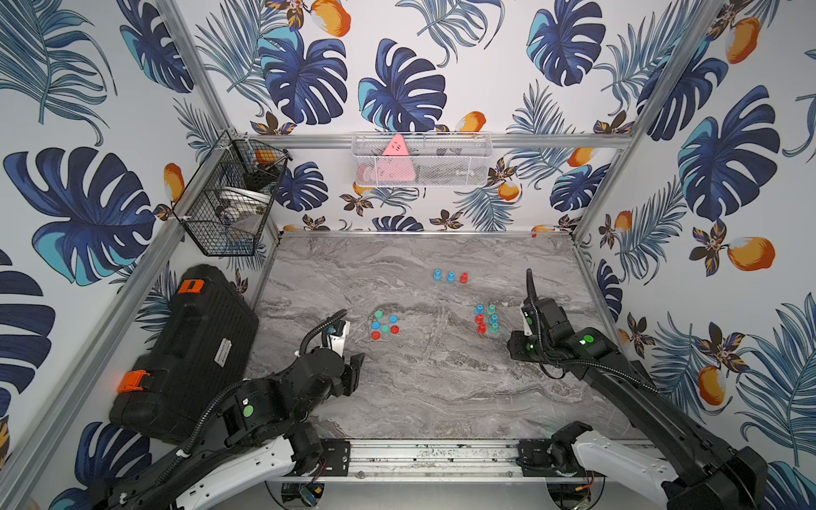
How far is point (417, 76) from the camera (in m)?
0.82
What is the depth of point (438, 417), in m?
0.82
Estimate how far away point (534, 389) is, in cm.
87.1
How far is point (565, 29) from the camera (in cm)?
74.8
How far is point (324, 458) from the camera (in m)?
0.75
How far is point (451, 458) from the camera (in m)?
0.77
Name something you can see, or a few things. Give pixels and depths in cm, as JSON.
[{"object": "pink triangle card", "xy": [395, 163], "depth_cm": 93.0}, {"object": "aluminium base rail", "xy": [372, 459], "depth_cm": 77.2}, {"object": "black wire basket", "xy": [226, 209], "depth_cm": 84.4}, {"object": "black plastic tool case", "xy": [209, 333], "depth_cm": 74.2}]
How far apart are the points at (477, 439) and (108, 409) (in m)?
0.77
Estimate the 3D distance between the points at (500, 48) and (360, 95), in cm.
37.2
